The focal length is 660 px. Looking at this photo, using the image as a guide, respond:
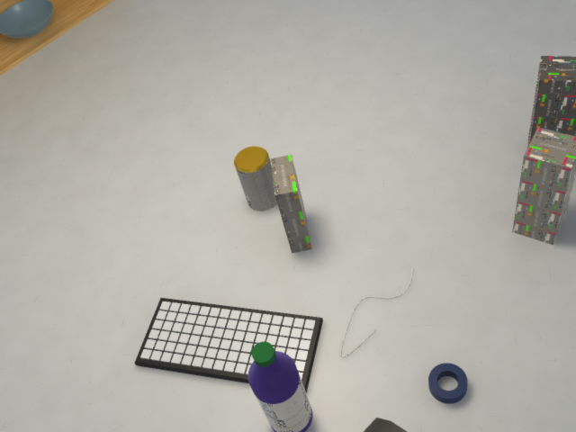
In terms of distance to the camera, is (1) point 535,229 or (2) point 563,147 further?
(1) point 535,229

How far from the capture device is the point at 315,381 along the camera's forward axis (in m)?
1.046

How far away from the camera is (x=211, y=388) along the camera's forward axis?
106.9 cm

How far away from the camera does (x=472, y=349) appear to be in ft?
3.390

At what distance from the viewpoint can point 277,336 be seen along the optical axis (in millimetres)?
1092

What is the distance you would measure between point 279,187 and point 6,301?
59.0cm

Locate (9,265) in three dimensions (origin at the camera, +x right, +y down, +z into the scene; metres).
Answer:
(-0.559, 0.098, 1.314)

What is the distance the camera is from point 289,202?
3.607ft

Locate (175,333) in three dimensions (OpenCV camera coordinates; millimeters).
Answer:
(-194, 202, 1127)

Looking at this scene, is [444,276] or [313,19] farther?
[313,19]

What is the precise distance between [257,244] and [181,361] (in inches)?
10.50

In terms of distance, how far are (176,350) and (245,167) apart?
1.135 ft

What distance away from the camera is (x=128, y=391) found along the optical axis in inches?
43.02

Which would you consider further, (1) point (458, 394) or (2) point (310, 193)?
(2) point (310, 193)

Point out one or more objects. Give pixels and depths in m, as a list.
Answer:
- box [545, 185]: 1.029 m

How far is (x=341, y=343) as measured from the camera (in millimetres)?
1076

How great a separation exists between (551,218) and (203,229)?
633 millimetres

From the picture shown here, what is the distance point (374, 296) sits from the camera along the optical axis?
44.08 inches
